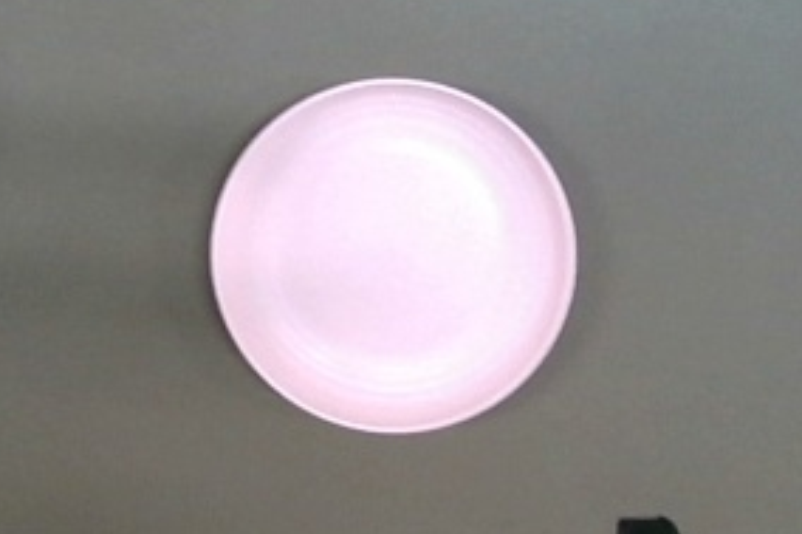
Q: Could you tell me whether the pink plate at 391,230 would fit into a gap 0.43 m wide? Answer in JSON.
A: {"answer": true}
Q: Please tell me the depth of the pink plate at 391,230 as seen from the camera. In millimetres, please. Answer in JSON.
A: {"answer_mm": 604}
